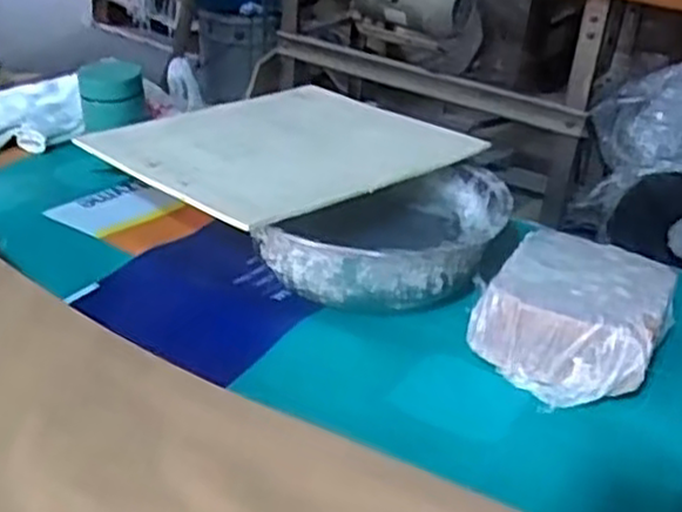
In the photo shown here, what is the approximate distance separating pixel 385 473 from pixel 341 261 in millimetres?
173

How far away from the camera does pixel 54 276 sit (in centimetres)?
65.8

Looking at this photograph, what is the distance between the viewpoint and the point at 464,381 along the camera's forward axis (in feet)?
1.865

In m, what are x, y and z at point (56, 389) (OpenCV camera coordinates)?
(-0.170, 0.080, 0.489)

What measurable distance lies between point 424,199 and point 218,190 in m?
0.195

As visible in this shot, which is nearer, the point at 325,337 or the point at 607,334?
the point at 607,334

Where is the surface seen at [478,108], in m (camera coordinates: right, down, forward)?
(0.353, -0.379, 2.103)

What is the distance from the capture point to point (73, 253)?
0.680m

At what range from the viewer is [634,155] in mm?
2026

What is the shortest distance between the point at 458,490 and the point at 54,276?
379 millimetres

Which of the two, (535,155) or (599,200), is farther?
(535,155)

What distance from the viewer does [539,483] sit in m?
0.488

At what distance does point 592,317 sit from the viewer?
1.760ft

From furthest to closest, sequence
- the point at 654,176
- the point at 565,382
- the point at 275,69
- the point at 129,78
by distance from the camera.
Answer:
the point at 275,69
the point at 654,176
the point at 129,78
the point at 565,382

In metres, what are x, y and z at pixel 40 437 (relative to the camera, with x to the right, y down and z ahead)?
(-0.168, 0.102, 0.458)

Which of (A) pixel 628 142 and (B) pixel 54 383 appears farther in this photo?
(A) pixel 628 142

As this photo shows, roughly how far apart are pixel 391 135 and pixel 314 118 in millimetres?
82

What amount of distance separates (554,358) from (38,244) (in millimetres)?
429

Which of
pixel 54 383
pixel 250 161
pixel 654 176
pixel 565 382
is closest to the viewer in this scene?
pixel 54 383

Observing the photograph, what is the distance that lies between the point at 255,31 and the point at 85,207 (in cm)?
217.7

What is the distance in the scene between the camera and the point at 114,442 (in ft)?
1.516

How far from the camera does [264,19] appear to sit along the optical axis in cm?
274.0

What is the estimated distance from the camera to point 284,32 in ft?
7.661
